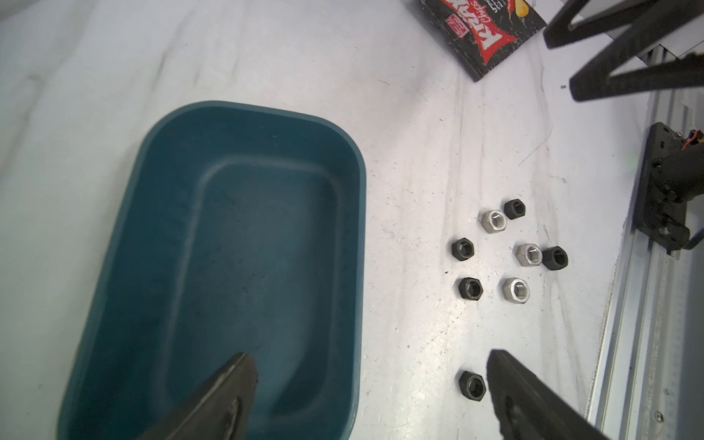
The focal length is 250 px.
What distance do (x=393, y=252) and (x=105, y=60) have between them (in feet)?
1.11

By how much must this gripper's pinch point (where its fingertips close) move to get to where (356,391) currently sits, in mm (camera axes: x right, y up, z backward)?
(-5, -59, -74)

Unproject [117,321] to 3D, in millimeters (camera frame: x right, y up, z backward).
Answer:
(-162, -61, -162)

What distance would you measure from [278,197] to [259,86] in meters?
0.12

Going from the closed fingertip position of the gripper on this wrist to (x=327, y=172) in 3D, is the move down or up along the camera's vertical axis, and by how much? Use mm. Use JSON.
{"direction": "up", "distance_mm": 97}

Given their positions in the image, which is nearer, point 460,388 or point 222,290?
point 222,290

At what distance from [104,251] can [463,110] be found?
39.8 centimetres

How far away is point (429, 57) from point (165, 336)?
0.41 meters

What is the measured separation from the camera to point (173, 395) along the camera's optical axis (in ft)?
0.62

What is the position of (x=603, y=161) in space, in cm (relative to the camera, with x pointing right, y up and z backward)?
(34.1, 8.1, -35.2)

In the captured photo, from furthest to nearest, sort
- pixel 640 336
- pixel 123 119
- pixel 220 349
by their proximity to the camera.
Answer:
pixel 640 336 > pixel 123 119 > pixel 220 349

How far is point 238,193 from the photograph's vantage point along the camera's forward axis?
236mm

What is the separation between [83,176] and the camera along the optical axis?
21.6 centimetres

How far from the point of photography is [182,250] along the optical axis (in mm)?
215

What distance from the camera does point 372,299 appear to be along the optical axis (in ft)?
0.79

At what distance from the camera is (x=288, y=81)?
28.0 cm

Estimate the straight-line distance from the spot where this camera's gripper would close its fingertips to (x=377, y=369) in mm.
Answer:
151

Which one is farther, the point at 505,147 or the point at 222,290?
the point at 505,147

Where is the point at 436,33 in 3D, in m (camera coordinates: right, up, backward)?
(0.102, 0.247, -0.347)

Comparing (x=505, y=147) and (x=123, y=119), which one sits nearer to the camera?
(x=123, y=119)

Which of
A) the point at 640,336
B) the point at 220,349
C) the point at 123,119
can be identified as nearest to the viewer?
the point at 220,349

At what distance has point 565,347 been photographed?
27.1 centimetres

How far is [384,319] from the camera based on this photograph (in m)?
0.24

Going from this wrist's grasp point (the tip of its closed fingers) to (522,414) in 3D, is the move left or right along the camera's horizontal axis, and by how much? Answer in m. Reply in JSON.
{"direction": "right", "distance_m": 0.046}

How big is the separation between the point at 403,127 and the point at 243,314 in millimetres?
250

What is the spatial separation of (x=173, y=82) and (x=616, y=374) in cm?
56.2

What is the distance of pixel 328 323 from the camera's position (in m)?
0.22
